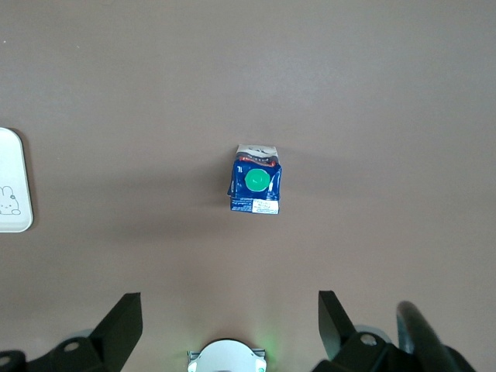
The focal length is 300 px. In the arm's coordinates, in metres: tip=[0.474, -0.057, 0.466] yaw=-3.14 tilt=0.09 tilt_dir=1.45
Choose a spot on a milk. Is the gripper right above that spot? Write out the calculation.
Milk: pixel (256, 191)
Where the gripper would land: (242, 189)
Gap right in the image ≈ 0.019 m
Gap up in the image ≈ -0.001 m
Image right, in the arm's axes = (cos(yaw), sin(yaw)) = (cos(-3.14), sin(-3.14)) = (-1.000, -0.002)
Image up, in the arm's axes = (-sin(yaw), cos(yaw)) = (0.002, -1.000)
Move = gap right × image right + gap up × image up = 0.019 × (-1.000, -0.002) + (-0.001) × (0.002, -1.000) = (-0.019, 0.001) m
New position = tip + move = (0.474, -0.057) + (-0.019, 0.001) = (0.455, -0.056) m
Length of the move = √((-0.019)² + 0.001²) = 0.019 m
Lined up (within 0.02 m)? 0.019 < 0.02, so yes
